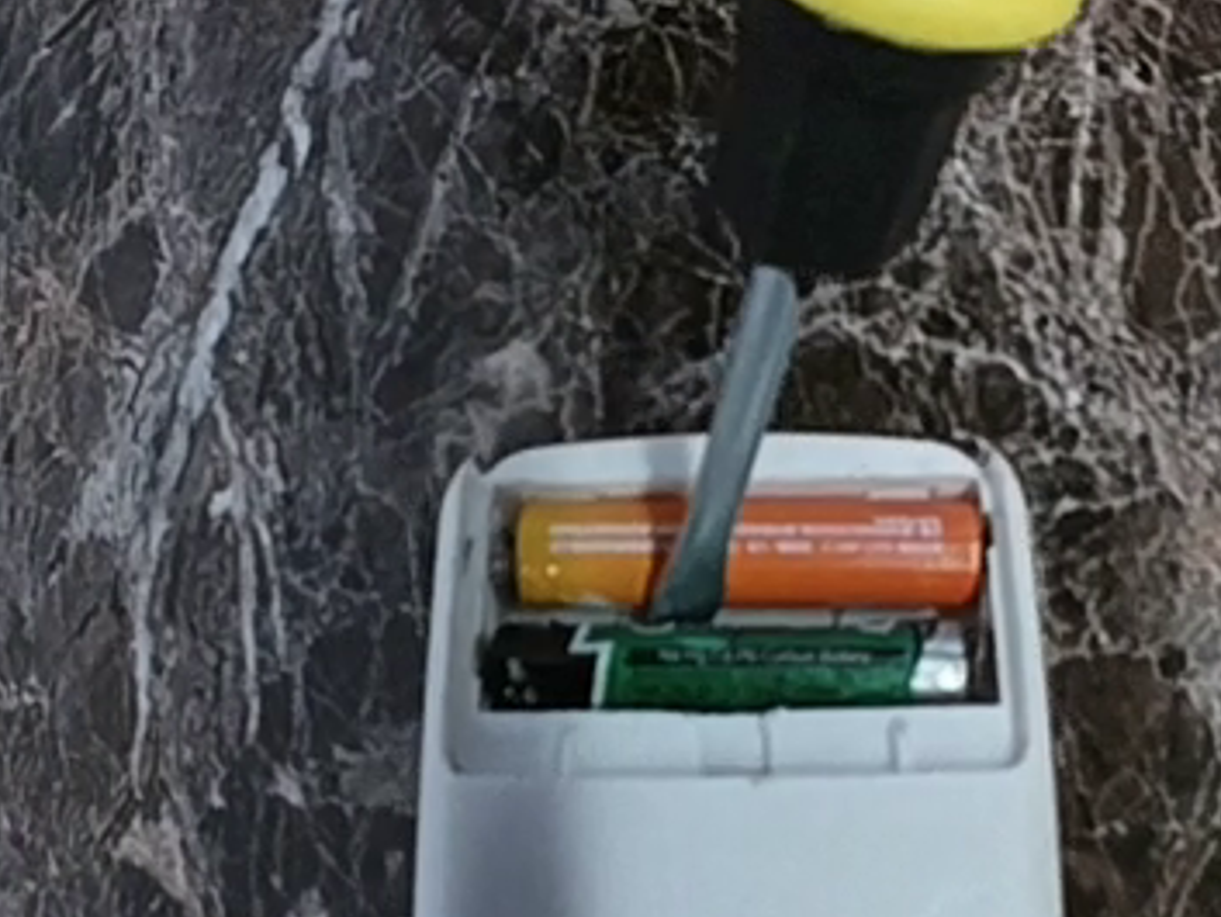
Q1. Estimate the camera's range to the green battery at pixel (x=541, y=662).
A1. The camera is 102mm from the green battery at pixel (x=541, y=662).

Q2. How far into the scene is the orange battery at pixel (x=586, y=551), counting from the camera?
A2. About 104mm from the camera.

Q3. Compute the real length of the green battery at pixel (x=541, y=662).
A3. Probably 42mm.

